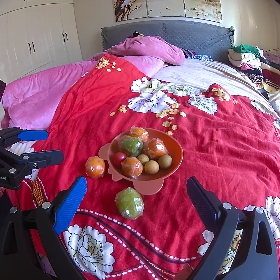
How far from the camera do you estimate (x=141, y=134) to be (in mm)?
275

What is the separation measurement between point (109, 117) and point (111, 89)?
0.537ft

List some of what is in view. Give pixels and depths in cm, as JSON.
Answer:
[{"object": "red flowered blanket", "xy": [234, 155], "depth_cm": 22.9}, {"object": "small red tomato", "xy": [119, 158], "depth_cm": 24.4}, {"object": "orange bowl", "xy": [175, 151], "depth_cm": 24.8}, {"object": "wrapped green fruit", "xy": [131, 146], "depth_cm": 24.7}]

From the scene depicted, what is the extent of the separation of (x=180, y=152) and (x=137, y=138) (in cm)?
8.9

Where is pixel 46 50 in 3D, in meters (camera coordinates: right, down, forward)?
(-1.612, -1.584, 1.469)

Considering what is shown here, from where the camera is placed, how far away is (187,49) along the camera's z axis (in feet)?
4.832

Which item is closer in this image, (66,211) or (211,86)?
(66,211)

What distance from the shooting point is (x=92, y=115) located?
40.2 cm

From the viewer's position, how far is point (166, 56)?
2.755ft

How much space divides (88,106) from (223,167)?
43.8 centimetres

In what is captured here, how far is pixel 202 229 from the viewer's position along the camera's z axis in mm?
143

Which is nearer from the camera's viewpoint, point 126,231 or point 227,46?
point 126,231

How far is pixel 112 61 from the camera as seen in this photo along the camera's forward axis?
1.584ft

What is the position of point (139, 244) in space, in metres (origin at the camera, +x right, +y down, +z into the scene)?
(0.000, 0.147, 0.144)

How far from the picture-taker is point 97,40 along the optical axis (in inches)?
74.50

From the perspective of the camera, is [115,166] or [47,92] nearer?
[115,166]

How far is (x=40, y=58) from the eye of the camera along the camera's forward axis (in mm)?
1435

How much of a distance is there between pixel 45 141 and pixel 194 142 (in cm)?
42.2
